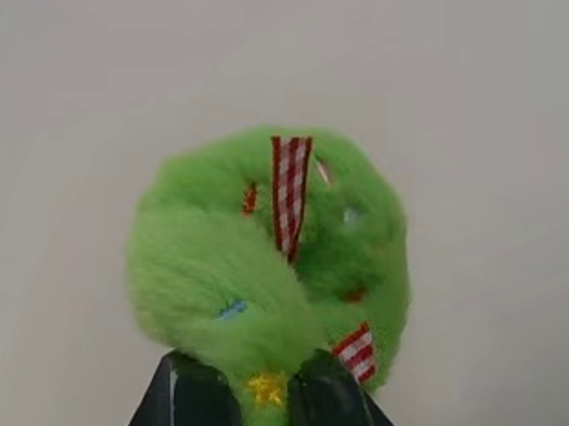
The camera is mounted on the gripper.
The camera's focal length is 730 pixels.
Give me the depth of point 220,330. I need it in centimetres. Just the number. 8.3
Depth of the green zipper tag seen at 269,251 minus depth of point 160,388 in centimetres? Just the number. 2.2
So how far away from us is point 397,280 in this picture in centimetres? Just the number. 11.9
Estimate how far from the lens point 394,260 is. I need it in centimetres. Just the number. 11.8
How far back from the lens is point 171,386 in centimetres? Just the number. 7.4
